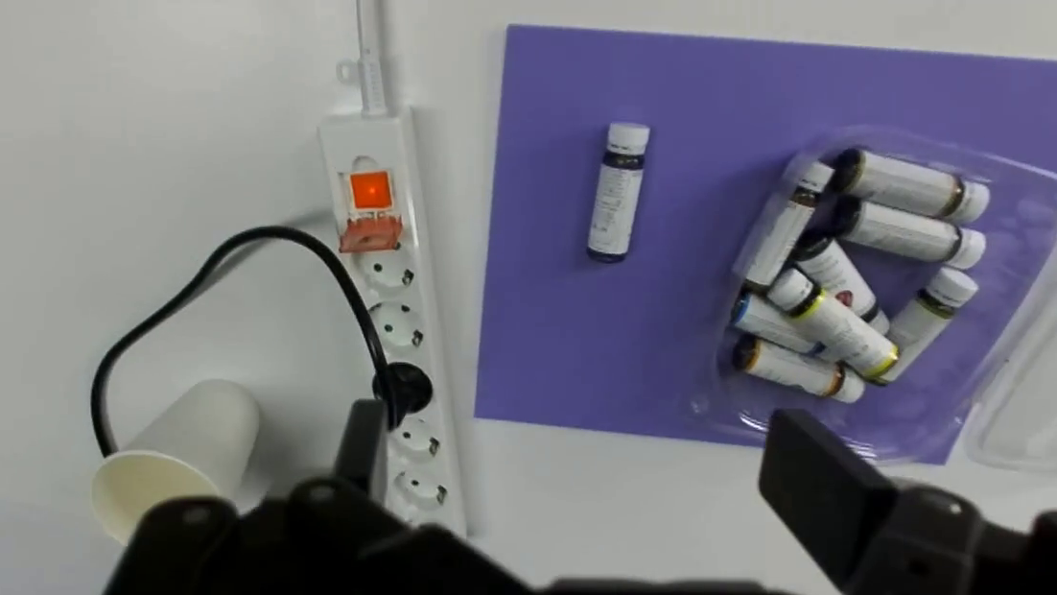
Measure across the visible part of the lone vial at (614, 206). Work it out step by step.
Physical size ≈ 7.9 cm
Edge pixels: (606, 260), (629, 123)
Size in the image = √((629 - 606)² + (260 - 123)²) = 139 px
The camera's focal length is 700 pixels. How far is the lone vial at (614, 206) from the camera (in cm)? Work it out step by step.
Depth = focal length × physical size / size in the image = 700 × 7.9 / 139 = 39.8 cm
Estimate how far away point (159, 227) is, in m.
0.467
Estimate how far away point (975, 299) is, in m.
0.431
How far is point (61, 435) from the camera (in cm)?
56.0
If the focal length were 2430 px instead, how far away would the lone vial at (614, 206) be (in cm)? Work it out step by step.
Depth = focal length × physical size / size in the image = 2430 × 7.9 / 139 = 138.1 cm
